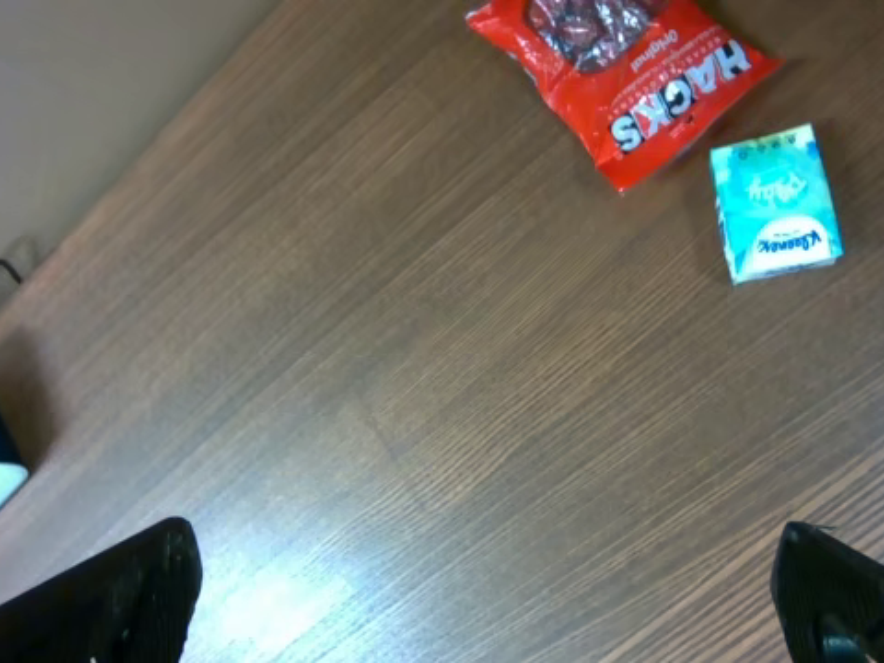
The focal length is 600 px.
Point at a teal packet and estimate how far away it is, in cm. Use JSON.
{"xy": [776, 210], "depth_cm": 31.3}
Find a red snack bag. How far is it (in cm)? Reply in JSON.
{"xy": [641, 70], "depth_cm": 34.5}
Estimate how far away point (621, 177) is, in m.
0.35
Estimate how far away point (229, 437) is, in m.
0.43
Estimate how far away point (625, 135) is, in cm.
34.9
